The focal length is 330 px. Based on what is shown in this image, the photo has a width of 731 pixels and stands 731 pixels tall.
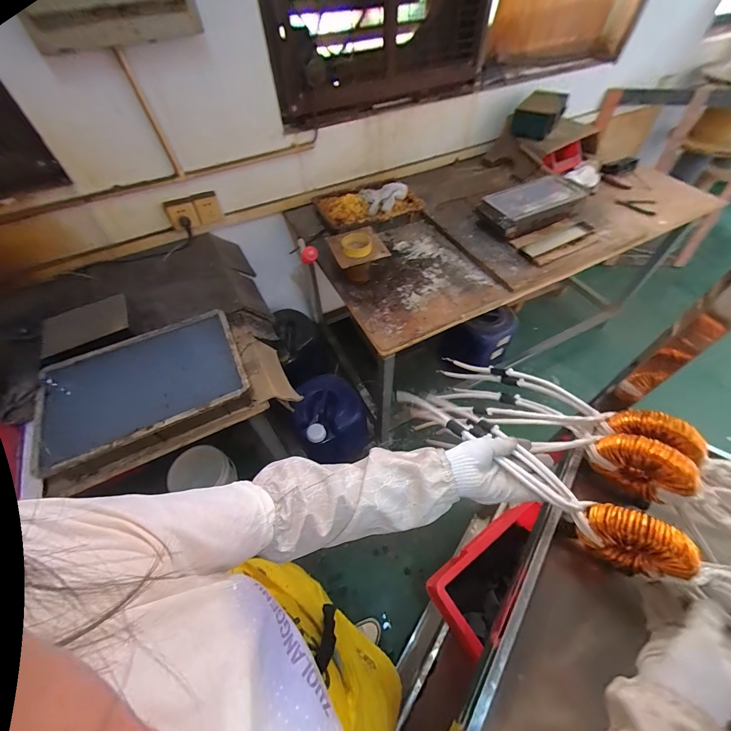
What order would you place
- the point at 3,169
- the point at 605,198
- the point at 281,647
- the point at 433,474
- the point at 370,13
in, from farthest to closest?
1. the point at 605,198
2. the point at 370,13
3. the point at 3,169
4. the point at 433,474
5. the point at 281,647

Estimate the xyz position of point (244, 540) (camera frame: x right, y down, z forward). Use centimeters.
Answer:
(-11.2, 16.3, 30.3)

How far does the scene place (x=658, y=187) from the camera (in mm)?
1399

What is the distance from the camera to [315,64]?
111.0 centimetres

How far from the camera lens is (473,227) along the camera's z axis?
1.20m

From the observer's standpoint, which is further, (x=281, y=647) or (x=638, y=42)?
(x=638, y=42)

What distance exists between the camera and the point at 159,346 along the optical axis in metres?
0.84

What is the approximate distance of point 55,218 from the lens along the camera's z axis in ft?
3.43

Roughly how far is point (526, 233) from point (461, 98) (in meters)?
0.73

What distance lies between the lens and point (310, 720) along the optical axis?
0.783 ft

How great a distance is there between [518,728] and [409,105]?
1725mm

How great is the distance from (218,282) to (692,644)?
1253mm

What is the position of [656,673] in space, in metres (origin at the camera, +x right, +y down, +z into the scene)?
(0.286, 0.302, 0.321)

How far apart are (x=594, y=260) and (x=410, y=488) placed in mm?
1107

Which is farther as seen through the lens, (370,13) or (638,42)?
(638,42)

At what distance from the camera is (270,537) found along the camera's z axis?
33.4 centimetres

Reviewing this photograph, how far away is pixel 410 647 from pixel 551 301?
5.954 feet

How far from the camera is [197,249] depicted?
1.18m

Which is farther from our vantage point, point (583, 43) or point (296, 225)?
point (583, 43)

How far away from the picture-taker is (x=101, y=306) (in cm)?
92.5

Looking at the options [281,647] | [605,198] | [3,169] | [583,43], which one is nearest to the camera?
[281,647]

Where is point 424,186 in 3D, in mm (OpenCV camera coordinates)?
(245, -740, 1351)

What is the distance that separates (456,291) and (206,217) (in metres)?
0.91
